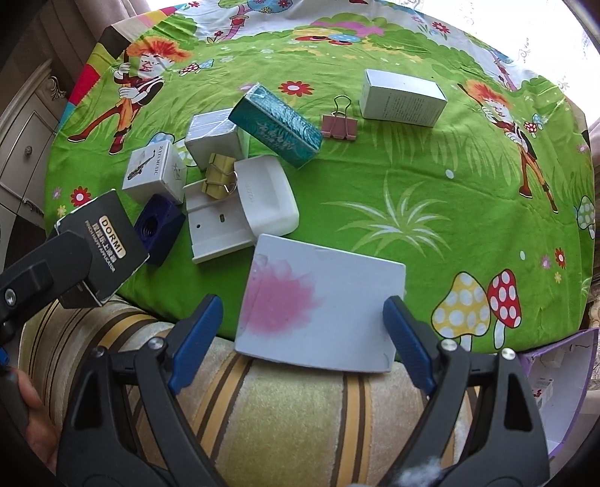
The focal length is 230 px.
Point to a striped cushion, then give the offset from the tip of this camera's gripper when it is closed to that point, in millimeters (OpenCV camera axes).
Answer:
(281, 412), offset (-11, 47, -46)

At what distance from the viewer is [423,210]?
172mm

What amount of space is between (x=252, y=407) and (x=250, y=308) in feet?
0.175

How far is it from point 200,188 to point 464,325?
0.783ft

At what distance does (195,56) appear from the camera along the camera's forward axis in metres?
0.282

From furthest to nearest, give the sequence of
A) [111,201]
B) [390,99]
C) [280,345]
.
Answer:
[390,99] → [280,345] → [111,201]

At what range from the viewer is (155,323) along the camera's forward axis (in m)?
0.129

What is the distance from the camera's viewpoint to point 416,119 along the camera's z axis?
7.78 inches

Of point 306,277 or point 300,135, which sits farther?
point 300,135

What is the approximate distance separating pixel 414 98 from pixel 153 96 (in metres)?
0.345

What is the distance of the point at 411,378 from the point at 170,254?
0.591ft

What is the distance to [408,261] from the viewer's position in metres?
0.158

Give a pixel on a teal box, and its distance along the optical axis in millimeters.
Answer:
[277,123], 146 millimeters

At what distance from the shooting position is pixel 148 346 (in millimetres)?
64

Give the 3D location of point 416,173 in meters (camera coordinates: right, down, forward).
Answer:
(0.101, -0.053, 0.184)

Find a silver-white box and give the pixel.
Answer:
(212, 136)

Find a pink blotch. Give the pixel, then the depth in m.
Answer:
(279,299), 0.119 m

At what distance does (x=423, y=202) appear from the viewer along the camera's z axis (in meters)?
0.175

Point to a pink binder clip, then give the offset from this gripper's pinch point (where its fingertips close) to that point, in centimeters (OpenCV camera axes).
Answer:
[339, 125], offset (3.1, -13.4, 6.2)

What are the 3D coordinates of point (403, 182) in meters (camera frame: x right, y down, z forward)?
(0.085, -0.043, 0.181)

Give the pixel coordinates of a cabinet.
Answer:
(22, 142)

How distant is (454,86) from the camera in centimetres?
24.6

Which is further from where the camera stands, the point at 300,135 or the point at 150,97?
the point at 150,97
